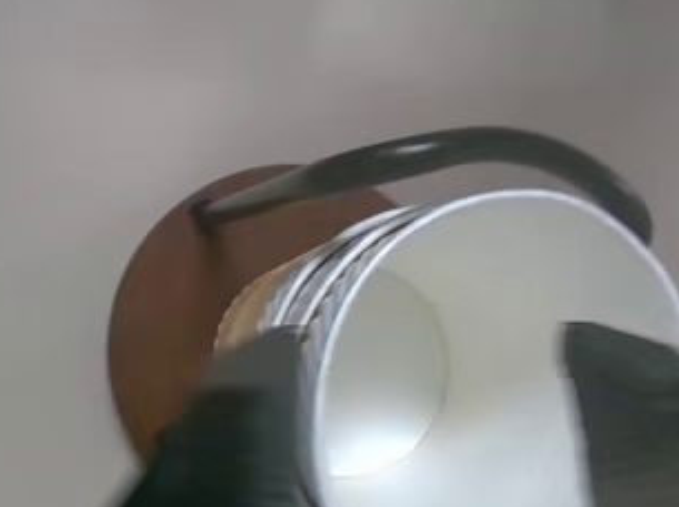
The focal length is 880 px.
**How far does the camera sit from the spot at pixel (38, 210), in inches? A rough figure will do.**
9 in.

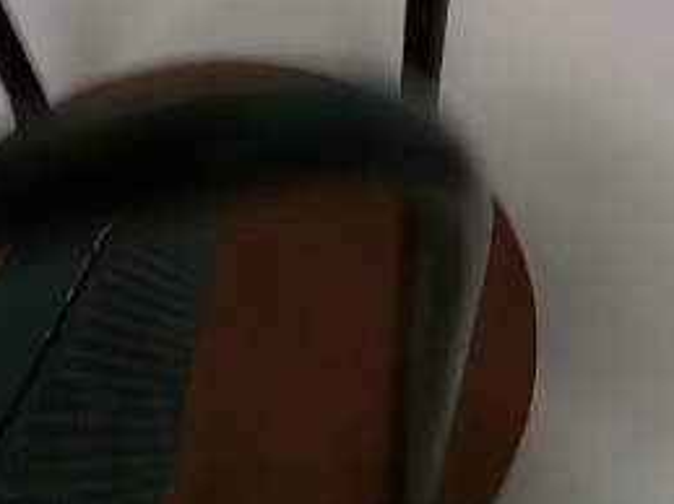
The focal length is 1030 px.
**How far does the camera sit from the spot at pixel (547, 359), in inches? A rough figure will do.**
7 in.

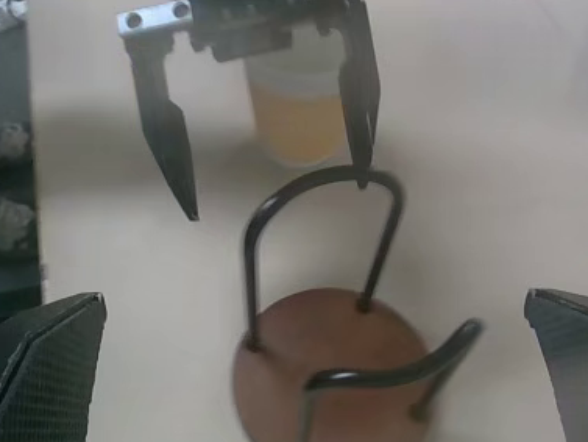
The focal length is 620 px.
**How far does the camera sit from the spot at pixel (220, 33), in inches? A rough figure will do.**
10 in.

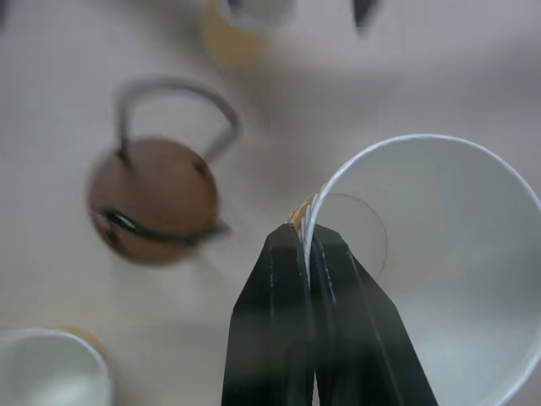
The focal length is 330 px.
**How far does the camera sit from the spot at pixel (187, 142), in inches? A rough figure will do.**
12 in.

